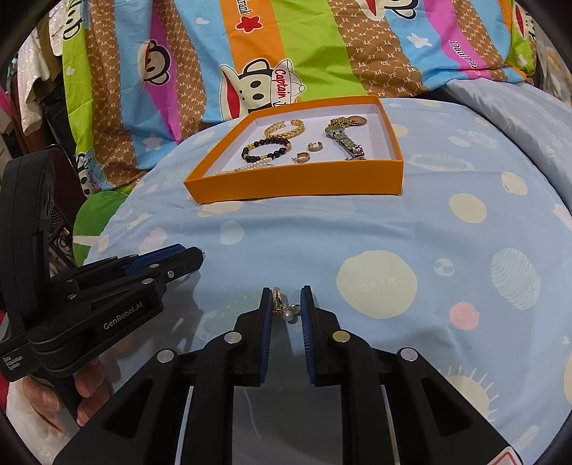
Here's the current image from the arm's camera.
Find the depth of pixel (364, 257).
13.3 cm.
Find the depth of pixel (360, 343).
7.3 cm.
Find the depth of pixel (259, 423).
8.5 cm.
